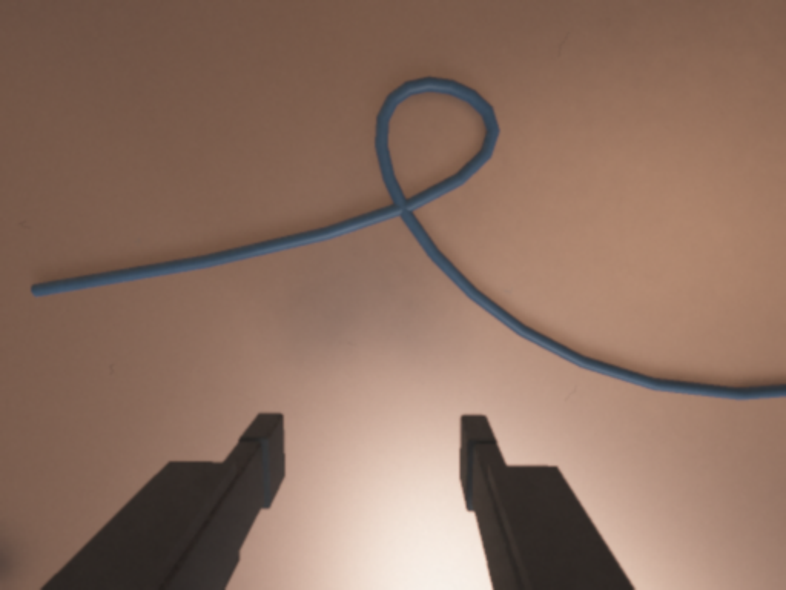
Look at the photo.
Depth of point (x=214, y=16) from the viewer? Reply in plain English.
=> It's roughly 20.2 cm from the lens.
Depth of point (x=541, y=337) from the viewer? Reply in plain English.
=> It's roughly 22.3 cm from the lens.
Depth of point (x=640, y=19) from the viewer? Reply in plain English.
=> It's roughly 20.6 cm from the lens.
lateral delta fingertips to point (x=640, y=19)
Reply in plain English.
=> Should be 11.0 cm right.
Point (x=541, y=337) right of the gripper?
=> yes
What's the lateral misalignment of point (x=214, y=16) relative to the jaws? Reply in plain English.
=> About 6.7 cm left, I think.
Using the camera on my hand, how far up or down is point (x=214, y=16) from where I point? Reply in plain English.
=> Approximately 16.1 cm up.
